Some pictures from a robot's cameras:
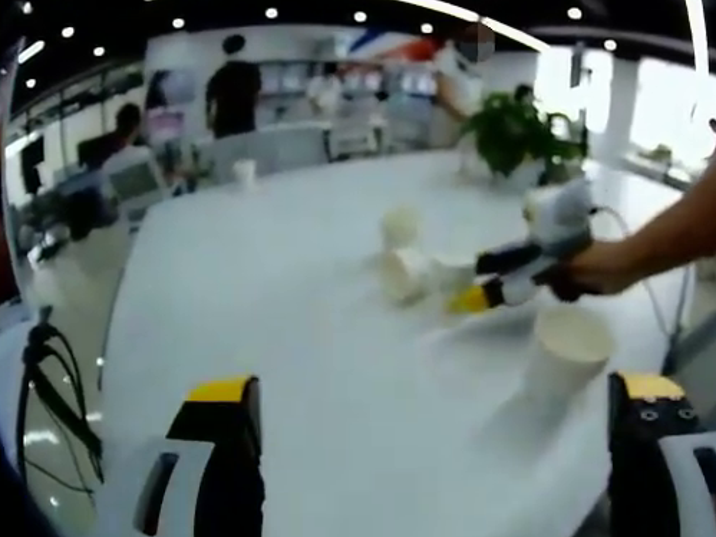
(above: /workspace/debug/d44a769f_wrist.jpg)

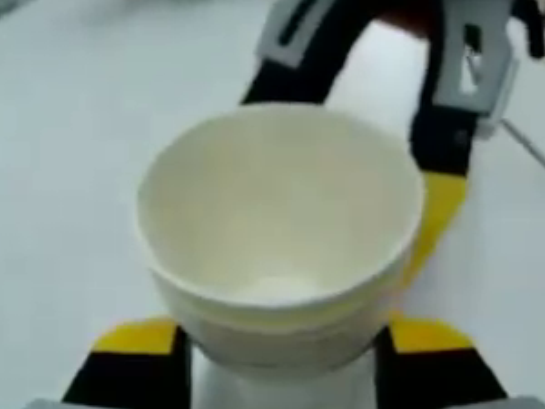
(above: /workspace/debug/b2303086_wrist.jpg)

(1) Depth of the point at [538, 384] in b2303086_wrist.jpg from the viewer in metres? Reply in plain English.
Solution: The point at [538, 384] in b2303086_wrist.jpg sits about 0.173 m away.
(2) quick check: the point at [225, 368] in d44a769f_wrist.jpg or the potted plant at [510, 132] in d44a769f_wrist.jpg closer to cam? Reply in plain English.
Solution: The point at [225, 368] in d44a769f_wrist.jpg is nearer.
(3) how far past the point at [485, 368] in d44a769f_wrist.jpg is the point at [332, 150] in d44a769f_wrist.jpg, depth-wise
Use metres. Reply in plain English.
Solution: By about 0.997 m.
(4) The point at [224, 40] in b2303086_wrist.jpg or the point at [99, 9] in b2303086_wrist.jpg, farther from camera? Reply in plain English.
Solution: The point at [99, 9] in b2303086_wrist.jpg lies farther out.
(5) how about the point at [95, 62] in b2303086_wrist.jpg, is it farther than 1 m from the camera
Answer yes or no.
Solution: no
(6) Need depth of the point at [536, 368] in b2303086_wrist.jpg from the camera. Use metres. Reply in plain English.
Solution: 0.180 m.
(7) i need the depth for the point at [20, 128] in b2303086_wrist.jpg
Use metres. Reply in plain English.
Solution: That's 0.393 m.
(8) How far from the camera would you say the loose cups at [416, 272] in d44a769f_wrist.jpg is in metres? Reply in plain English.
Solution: The loose cups at [416, 272] in d44a769f_wrist.jpg sits about 0.372 m away.
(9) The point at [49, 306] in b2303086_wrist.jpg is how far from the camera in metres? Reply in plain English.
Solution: The camera is 0.237 m from the point at [49, 306] in b2303086_wrist.jpg.
